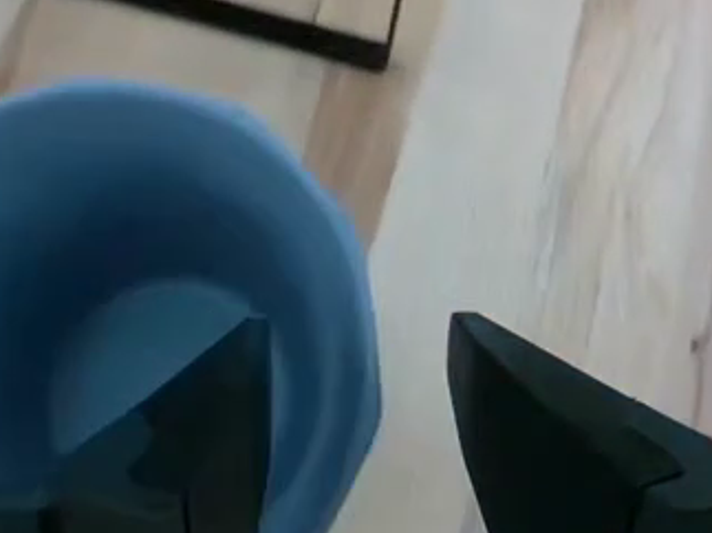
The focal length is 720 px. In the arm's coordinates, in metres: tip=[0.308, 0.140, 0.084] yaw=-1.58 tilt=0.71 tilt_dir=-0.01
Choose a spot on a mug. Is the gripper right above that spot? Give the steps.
Mug: pixel (20, 305)
Going straight down, the gripper lands at: (356, 348)
Offset right in the image ≈ -0.068 m
Offset up in the image ≈ 0.017 m
Image right, in the arm's axes = (cos(yaw), sin(yaw)) = (cos(-1.58), sin(-1.58)) = (-0.009, -1.000)
Image up, in the arm's axes = (-sin(yaw), cos(yaw)) = (1.000, -0.009)
Move = offset right · image right + offset up · image up = -0.068 · (-0.009, -1.000) + 0.017 · (1.000, -0.009) = (0.018, 0.068) m
Target = tip + move = (0.308, 0.140) + (0.018, 0.068) = (0.326, 0.208) m
Length of the move = √(0.018² + 0.068²) = 0.070 m
Lined up (within 0.02 m)? 0.070 ≥ 0.02, so no
